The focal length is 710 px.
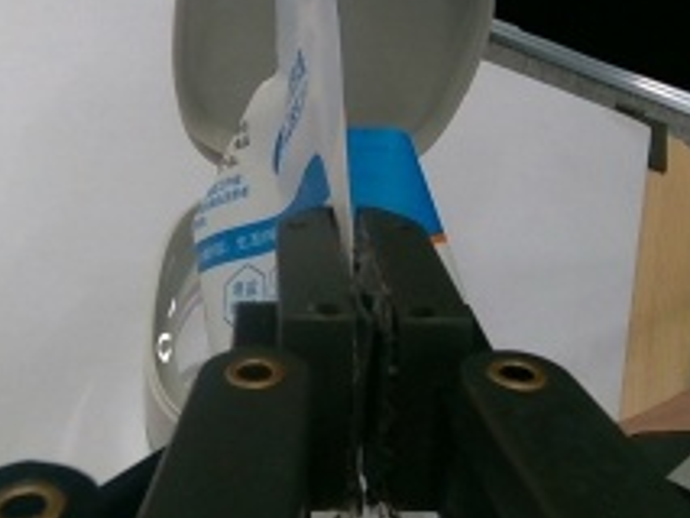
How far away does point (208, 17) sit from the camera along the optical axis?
0.167 metres

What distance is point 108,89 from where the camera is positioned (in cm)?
35.0

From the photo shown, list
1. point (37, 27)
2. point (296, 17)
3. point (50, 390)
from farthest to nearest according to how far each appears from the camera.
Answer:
point (37, 27)
point (50, 390)
point (296, 17)

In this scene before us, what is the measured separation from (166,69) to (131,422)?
196mm

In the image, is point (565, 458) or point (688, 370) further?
point (688, 370)

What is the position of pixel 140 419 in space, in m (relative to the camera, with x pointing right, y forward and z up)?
(-0.077, 0.258, -0.060)

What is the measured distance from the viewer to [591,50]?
1.307m

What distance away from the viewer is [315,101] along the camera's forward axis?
0.438ft

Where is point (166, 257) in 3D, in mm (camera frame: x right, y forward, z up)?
(-47, 181, 0)

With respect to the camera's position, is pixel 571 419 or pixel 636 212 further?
pixel 636 212

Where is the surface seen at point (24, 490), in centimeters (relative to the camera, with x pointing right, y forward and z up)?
(-2.9, 6.1, -2.1)

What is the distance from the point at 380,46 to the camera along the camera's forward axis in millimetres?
180

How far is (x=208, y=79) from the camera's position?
0.593ft

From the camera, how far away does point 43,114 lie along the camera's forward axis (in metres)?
0.332

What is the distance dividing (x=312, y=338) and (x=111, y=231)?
23.9 cm

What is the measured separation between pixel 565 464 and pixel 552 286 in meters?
0.291

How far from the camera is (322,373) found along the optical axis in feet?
0.283

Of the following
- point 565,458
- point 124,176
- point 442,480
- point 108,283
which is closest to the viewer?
point 565,458

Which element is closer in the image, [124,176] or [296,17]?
[296,17]

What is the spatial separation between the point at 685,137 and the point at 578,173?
1.218 meters

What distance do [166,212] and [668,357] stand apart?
0.247 metres

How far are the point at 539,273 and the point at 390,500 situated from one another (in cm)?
27.2

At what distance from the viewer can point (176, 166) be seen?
1.089 feet
